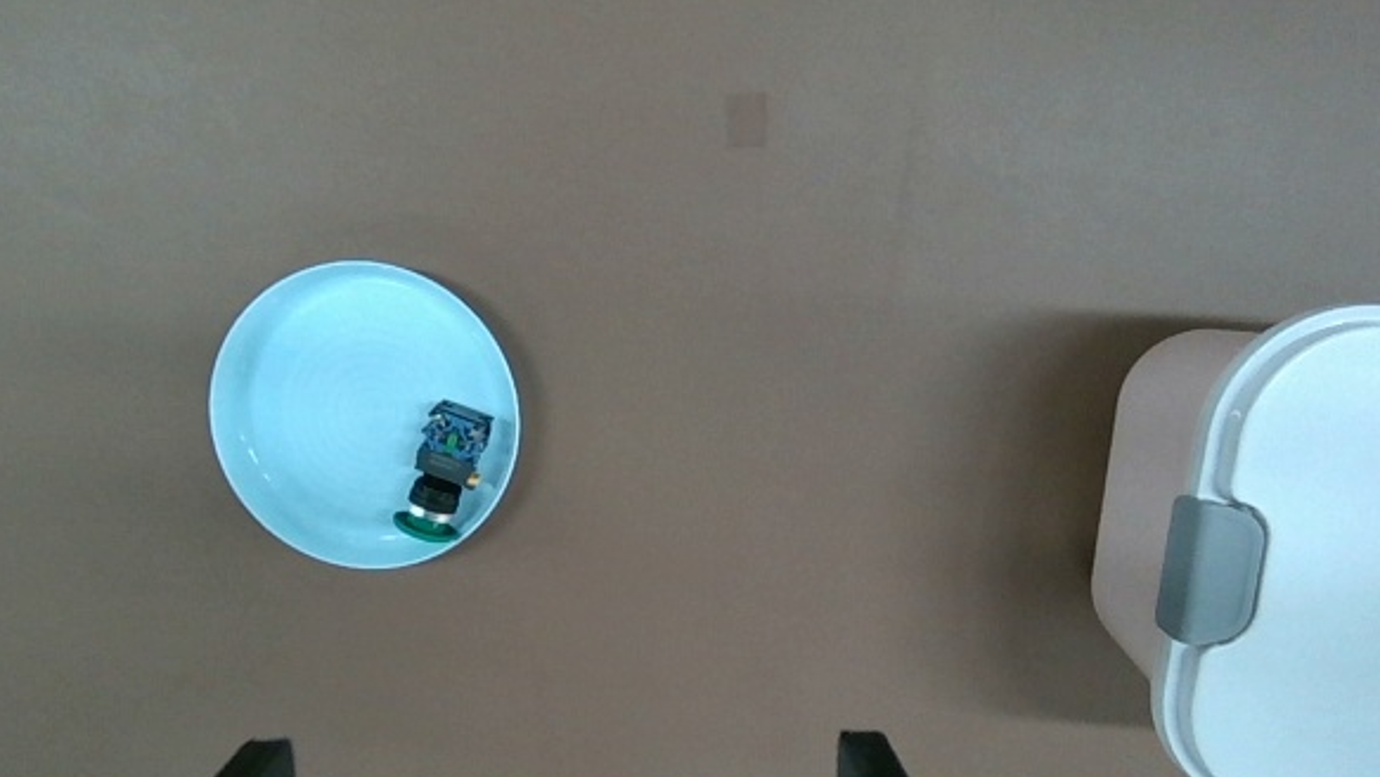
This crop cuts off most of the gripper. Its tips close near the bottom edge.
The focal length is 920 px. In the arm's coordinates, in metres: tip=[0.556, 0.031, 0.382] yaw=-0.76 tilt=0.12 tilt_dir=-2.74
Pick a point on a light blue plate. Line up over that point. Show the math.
Light blue plate: at (334, 363)
Going straight down, the gripper lands at: (642, 381)
Error right in the picture ≈ -0.182 m
Error up in the picture ≈ 0.015 m
Picture right, in the arm's axes = (cos(yaw), sin(yaw)) = (cos(-0.76), sin(-0.76)) = (0.725, -0.689)
Picture up, in the arm's axes = (-sin(yaw), cos(yaw)) = (0.689, 0.725)
Move = error right · picture right + error up · picture up = -0.182 · (0.725, -0.689) + 0.015 · (0.689, 0.725) = (-0.122, 0.136) m
Target = tip + move = (0.556, 0.031) + (-0.122, 0.136) = (0.434, 0.167) m
Distance to move = √((-0.122)² + 0.136²) = 0.183 m
Already lined up (within 0.02 m)? 0.183 ≥ 0.02, so no
